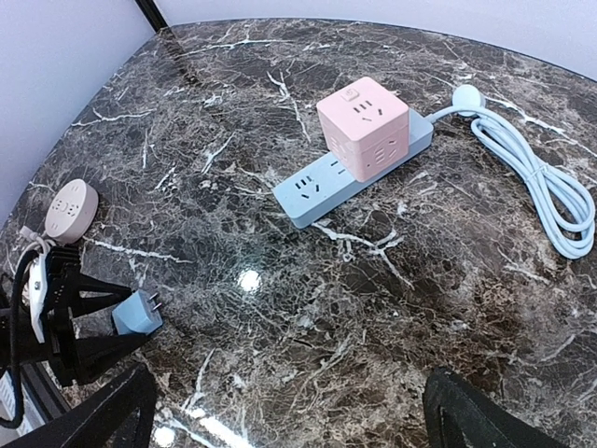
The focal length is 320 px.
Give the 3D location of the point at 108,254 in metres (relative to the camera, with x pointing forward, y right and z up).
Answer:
(0.369, -0.235, -0.038)

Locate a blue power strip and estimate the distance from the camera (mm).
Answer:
(313,188), 296 mm

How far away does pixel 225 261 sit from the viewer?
0.317 m

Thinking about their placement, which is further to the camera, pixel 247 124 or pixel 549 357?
pixel 247 124

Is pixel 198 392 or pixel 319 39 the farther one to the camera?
pixel 319 39

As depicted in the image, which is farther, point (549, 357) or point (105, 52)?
point (105, 52)

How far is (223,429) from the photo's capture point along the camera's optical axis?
24.0cm

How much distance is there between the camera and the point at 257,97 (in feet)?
1.385

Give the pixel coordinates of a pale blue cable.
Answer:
[550, 188]

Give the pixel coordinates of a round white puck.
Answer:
(69, 207)

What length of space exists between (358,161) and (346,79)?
19.7 centimetres

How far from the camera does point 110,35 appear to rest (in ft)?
2.055

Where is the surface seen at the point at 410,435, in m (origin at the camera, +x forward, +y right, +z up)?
(0.201, 0.095, -0.165)

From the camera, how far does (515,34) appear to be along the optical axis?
0.345m

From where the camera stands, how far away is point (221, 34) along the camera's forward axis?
0.560m

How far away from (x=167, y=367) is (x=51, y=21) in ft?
2.490

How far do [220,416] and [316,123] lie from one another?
0.330m

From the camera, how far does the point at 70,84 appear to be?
59.2 cm

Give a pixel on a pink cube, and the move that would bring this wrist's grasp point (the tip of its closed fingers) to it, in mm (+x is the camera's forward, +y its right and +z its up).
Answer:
(364,127), offset (144, 57, 128)

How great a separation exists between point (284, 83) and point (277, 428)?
416mm

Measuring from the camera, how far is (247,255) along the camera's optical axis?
0.314 metres
